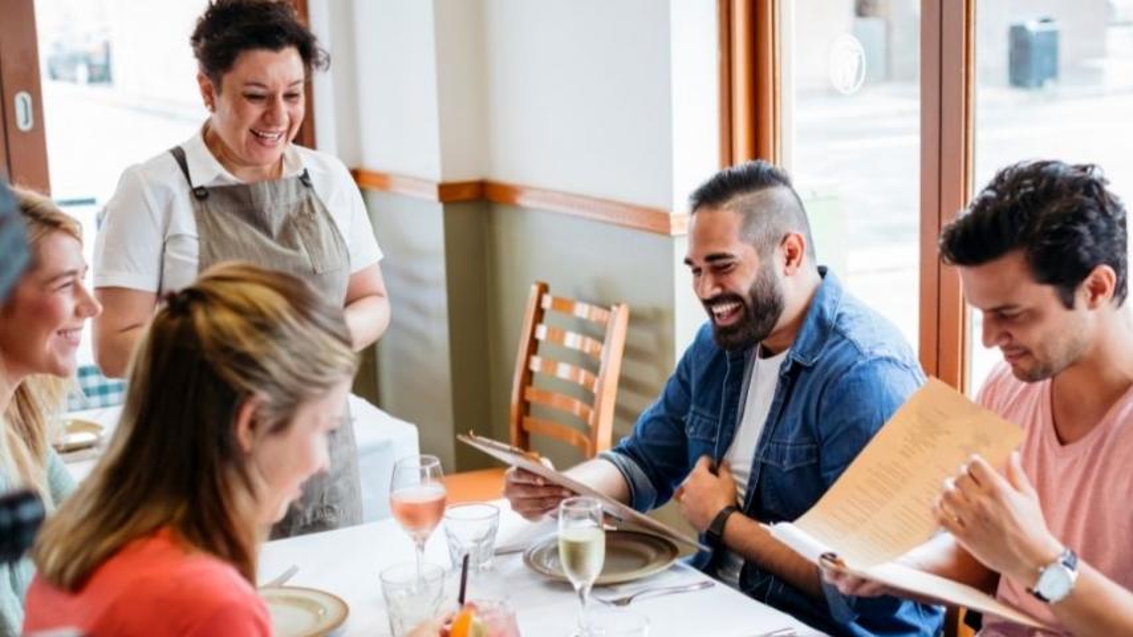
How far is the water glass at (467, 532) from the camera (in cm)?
199.8
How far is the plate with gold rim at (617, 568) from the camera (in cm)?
207.0
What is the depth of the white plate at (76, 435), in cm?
300.2
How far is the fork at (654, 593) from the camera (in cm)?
193.8
